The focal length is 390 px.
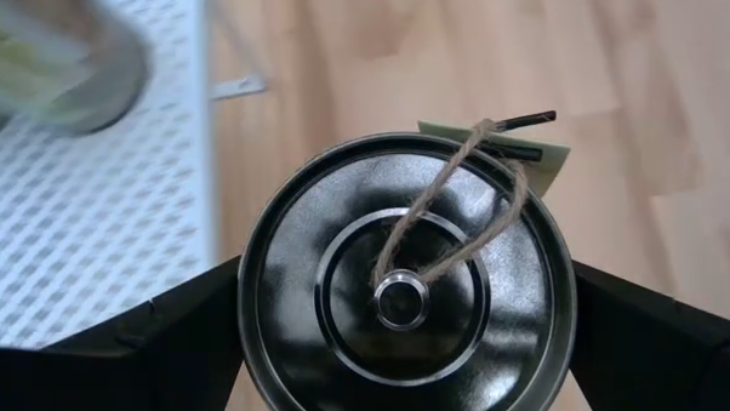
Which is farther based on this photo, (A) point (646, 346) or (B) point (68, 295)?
(B) point (68, 295)

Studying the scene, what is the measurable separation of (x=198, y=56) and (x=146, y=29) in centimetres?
3.8

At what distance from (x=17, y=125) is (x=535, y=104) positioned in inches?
14.69

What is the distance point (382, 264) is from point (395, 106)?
0.287 metres

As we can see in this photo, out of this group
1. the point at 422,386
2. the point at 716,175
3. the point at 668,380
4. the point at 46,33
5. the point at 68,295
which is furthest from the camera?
the point at 716,175

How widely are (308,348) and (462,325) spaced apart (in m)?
0.035

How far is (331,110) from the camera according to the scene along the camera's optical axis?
14.09 inches

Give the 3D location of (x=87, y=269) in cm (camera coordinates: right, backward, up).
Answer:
(-14.5, -20.3, -3.4)

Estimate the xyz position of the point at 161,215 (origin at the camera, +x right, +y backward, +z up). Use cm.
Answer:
(-10.7, -20.6, -0.5)

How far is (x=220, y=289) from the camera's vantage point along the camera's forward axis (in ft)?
0.275

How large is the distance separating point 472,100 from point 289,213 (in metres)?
0.297

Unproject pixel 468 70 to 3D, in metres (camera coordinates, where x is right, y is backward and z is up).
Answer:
(0.094, -0.355, 0.122)

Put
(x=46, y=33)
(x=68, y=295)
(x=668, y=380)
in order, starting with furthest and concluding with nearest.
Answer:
1. (x=68, y=295)
2. (x=46, y=33)
3. (x=668, y=380)

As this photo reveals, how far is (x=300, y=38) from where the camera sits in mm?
375

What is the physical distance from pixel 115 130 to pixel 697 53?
46.1 cm

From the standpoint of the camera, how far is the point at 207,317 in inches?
3.09

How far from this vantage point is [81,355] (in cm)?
4.8

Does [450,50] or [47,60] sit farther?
[450,50]

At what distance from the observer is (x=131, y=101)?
0.220 m

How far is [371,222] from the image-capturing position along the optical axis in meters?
0.091

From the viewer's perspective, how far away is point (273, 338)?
0.089 metres

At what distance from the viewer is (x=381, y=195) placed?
0.092 m

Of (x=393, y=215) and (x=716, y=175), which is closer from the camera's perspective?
(x=393, y=215)
